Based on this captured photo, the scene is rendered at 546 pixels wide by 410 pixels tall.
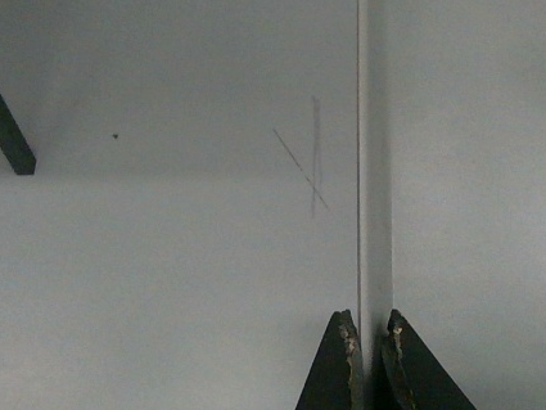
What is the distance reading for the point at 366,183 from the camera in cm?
10.6

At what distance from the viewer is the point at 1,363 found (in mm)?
933

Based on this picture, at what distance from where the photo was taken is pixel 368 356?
0.09 metres

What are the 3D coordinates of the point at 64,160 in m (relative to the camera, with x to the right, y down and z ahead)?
(-0.419, -0.090, 1.092)

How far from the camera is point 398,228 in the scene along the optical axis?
0.375ft

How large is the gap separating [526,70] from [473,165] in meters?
0.03

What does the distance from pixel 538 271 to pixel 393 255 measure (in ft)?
0.10

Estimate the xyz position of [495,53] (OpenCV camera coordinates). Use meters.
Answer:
(0.055, -0.038, 0.126)

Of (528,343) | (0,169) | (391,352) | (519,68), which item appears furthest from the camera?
(0,169)

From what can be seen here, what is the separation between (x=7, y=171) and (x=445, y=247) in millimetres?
1133

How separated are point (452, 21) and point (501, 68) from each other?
1.8 centimetres

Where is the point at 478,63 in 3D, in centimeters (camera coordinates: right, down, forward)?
(5.0, -3.5, 12.5)

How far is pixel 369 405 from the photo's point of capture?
8.8 cm

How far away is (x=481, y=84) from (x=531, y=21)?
2.4 cm

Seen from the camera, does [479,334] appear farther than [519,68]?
No

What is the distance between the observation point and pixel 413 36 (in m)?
0.13

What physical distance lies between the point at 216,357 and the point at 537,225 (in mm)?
865

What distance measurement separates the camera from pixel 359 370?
0.08m

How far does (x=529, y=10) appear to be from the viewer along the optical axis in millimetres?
129

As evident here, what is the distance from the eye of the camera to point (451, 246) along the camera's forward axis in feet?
0.36

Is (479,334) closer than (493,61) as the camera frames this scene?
Yes

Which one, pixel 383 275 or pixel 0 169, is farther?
pixel 0 169

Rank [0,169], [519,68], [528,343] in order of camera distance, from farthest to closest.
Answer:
[0,169] → [519,68] → [528,343]
